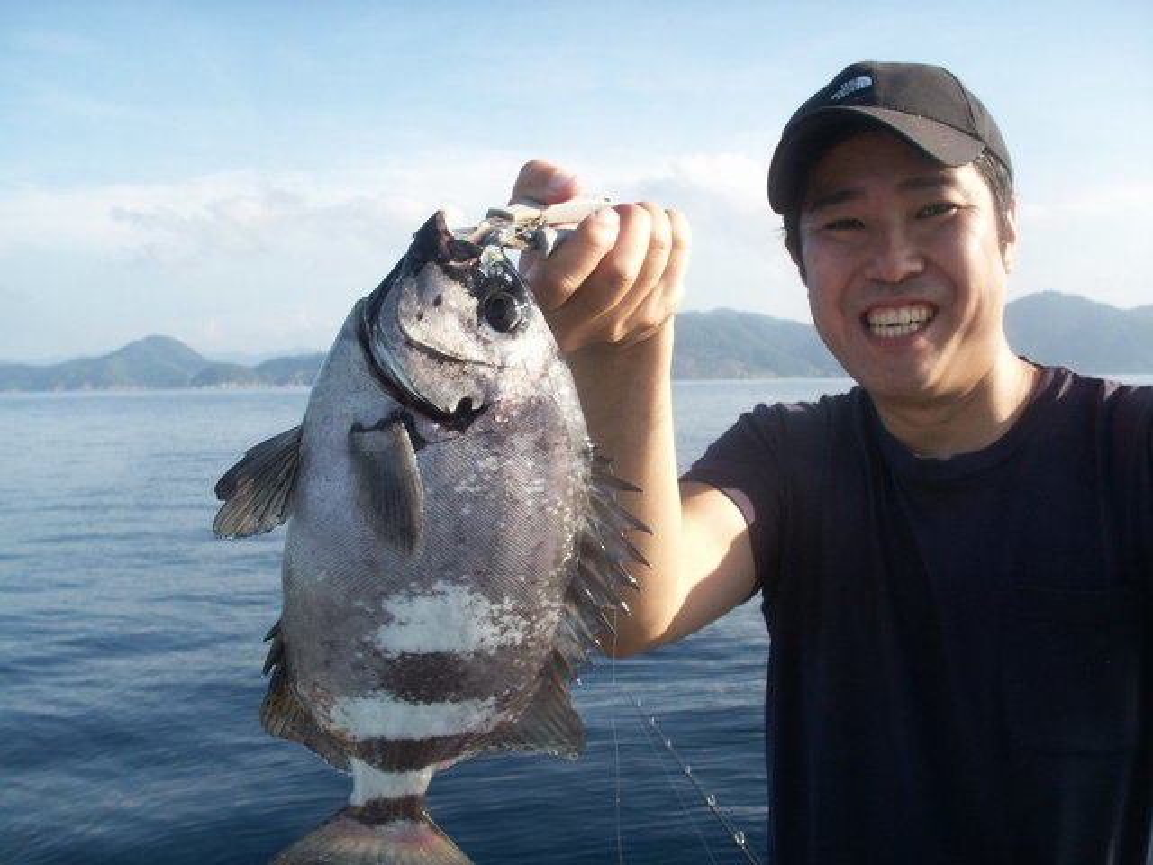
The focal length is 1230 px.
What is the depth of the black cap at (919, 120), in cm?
92.0
